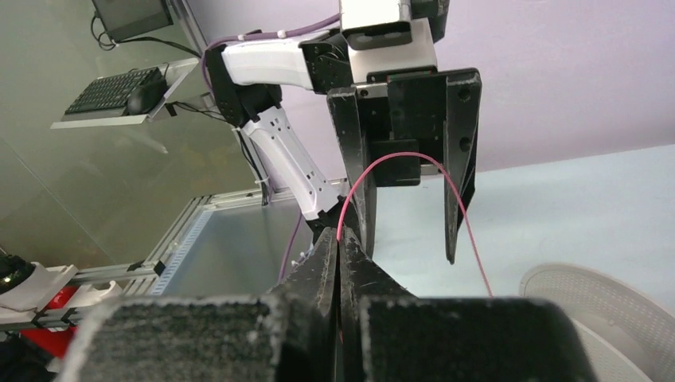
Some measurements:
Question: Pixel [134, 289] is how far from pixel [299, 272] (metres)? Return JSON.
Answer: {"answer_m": 0.887}

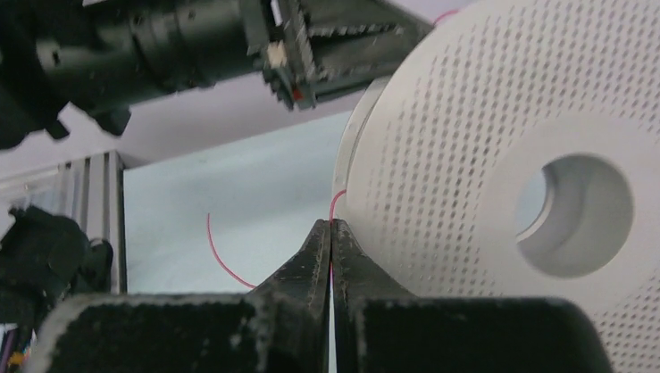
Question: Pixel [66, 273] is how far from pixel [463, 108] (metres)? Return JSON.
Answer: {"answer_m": 0.379}

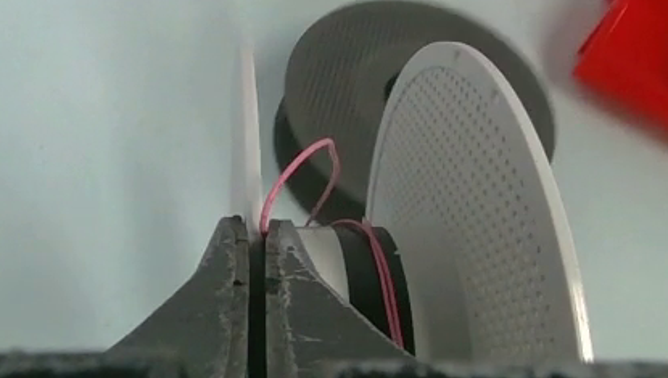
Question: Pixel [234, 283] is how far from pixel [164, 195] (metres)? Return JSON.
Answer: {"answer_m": 0.405}

